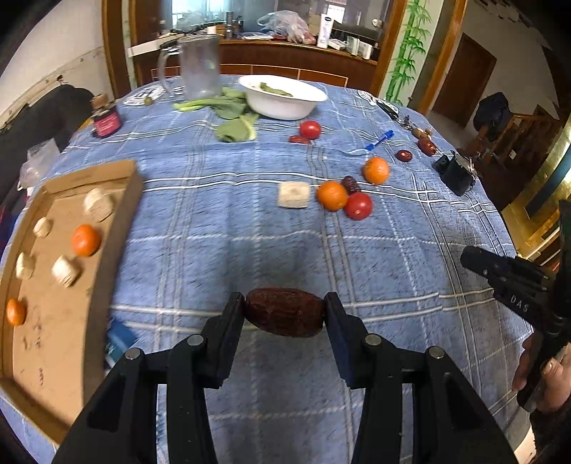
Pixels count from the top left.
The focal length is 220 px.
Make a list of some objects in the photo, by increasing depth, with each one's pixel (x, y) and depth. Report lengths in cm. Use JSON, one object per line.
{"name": "blue packet", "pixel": [120, 338], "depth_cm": 13.1}
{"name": "orange fruit", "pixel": [332, 195], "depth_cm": 21.3}
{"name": "red cherry tomato", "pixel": [359, 205], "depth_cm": 21.4}
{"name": "orange fruit", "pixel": [376, 170], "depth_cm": 24.7}
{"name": "red cherry tomato", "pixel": [293, 139], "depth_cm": 28.3}
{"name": "red cherry tomato", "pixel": [311, 130], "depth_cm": 29.1}
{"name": "green leafy vegetable", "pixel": [241, 129], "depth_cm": 29.7}
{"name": "green leafy vegetable", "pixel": [225, 107], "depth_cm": 32.0}
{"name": "white bowl", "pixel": [306, 96], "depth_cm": 33.9}
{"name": "green leafy vegetable", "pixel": [228, 92], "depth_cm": 35.2}

